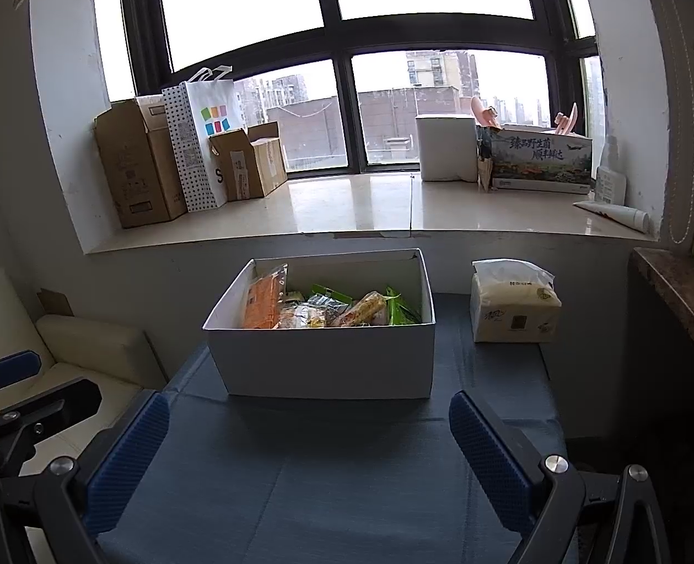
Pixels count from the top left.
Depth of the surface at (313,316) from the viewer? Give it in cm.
47 cm
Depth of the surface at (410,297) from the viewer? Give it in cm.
56 cm
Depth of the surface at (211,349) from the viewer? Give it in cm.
41 cm
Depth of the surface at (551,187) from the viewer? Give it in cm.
75 cm
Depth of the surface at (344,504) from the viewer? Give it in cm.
30 cm
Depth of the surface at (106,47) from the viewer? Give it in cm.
77 cm
